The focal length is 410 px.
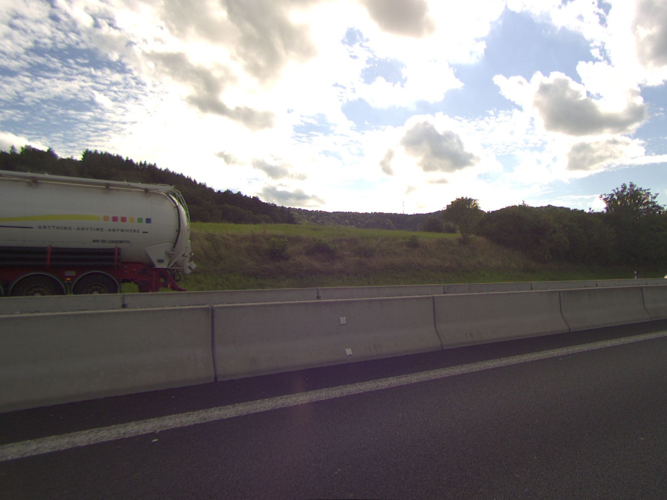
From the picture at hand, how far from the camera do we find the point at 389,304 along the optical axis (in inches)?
244

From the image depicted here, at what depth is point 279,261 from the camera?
26.2m

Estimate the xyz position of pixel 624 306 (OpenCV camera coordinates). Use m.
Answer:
(6.99, 1.30, 9.57)

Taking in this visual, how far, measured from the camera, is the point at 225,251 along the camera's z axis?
1420cm

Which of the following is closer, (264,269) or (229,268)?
(229,268)

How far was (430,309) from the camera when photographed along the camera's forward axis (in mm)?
6615

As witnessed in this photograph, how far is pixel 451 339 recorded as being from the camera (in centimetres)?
658

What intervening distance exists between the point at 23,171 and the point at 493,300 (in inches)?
476

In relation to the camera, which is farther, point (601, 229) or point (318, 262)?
point (601, 229)

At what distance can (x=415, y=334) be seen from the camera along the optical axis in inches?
250

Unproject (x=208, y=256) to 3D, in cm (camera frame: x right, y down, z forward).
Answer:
(-410, 19, 1368)

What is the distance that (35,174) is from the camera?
11.4 meters

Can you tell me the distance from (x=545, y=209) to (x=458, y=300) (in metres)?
46.0

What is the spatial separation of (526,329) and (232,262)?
33.6 ft

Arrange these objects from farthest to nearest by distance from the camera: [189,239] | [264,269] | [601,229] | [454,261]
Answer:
[601,229] > [454,261] > [264,269] > [189,239]

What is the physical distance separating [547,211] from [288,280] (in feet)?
113

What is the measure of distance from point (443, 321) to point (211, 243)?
29.8 feet

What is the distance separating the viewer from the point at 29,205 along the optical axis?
438 inches

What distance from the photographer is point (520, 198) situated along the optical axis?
47.1 m

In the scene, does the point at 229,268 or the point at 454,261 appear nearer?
the point at 229,268

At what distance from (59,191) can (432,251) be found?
27.4 m

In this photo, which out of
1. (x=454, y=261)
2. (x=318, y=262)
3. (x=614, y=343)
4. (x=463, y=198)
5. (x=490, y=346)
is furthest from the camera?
(x=463, y=198)

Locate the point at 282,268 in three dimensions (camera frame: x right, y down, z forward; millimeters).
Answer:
(-3205, 1089, 25998)
